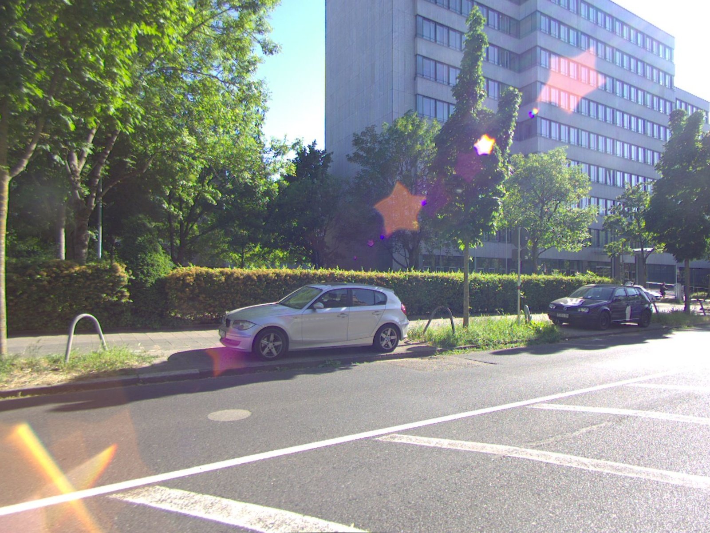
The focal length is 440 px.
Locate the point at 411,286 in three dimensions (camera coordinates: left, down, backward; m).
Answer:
(-2.05, 0.71, -16.21)

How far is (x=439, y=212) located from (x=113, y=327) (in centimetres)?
899

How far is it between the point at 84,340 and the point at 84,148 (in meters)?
4.43

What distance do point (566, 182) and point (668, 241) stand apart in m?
11.6

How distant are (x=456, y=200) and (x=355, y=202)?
20.1 m

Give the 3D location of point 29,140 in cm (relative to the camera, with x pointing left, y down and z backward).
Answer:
(526, -196, -685)

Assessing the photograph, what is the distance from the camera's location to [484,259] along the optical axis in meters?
50.6

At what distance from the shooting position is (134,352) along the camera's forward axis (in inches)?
333

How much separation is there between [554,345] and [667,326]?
7800 millimetres

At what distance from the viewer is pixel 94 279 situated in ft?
35.0

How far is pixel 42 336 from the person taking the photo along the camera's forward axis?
10.0 m

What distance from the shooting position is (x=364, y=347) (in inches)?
386

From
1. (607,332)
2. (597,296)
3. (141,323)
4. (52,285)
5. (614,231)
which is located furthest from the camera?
(614,231)

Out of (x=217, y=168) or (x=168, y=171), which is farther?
(x=168, y=171)

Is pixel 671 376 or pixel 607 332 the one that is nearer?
pixel 671 376

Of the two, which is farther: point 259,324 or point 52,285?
point 52,285

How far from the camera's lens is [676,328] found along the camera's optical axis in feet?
48.5

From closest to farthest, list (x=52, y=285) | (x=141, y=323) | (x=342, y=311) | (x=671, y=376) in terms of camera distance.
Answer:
(x=671, y=376), (x=342, y=311), (x=52, y=285), (x=141, y=323)

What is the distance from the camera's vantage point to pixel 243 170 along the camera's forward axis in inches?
547

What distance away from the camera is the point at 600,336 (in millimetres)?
12949

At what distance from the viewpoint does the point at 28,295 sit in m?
9.89

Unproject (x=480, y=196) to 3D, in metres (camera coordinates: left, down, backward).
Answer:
(-3.44, -1.84, -12.21)

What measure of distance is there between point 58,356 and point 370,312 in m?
6.03
